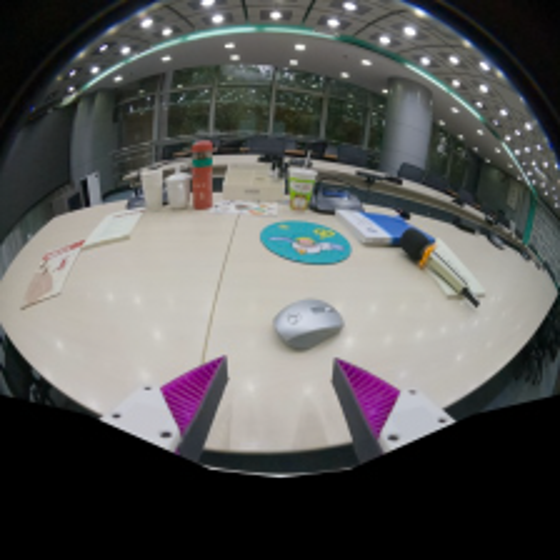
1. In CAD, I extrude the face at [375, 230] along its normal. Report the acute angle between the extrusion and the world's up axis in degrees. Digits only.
2
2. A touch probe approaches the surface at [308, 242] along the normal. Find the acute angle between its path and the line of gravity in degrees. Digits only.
0
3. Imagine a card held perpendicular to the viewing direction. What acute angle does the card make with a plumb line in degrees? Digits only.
37
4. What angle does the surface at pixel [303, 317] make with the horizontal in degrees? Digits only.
4
